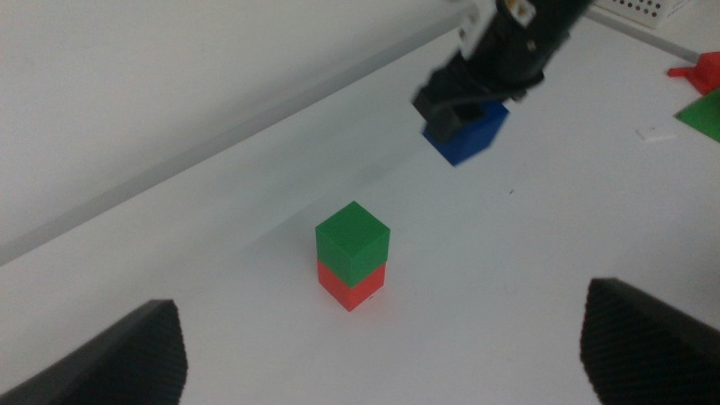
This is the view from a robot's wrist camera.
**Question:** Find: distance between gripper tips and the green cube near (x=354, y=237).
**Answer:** 33.0 cm

